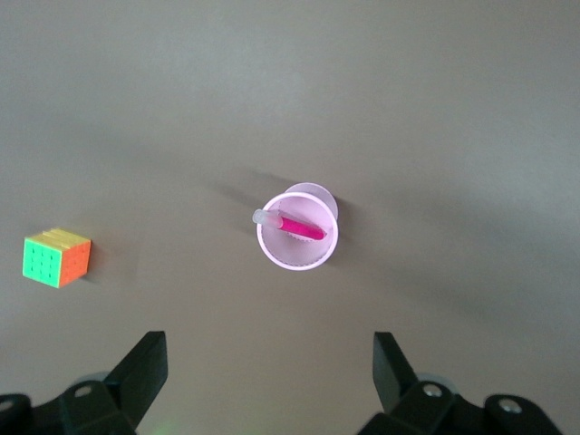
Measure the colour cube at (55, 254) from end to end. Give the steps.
Real size ≈ 9.1 cm
Edges: (51, 286), (60, 228)
Size in the image = √((60 − 51)² + (286 − 228)²) = 59 px
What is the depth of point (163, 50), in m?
0.46
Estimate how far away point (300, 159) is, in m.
0.46
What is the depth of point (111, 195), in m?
0.52
